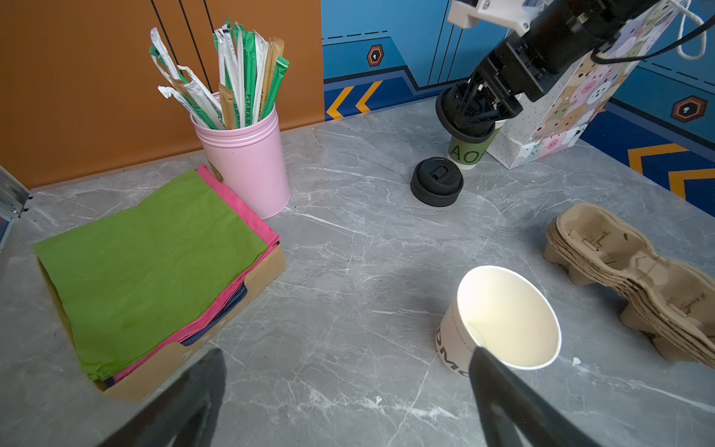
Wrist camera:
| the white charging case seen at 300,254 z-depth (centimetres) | Not visible |
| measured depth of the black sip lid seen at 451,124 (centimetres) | 34.1 |
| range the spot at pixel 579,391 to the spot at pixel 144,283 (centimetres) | 51.9 |
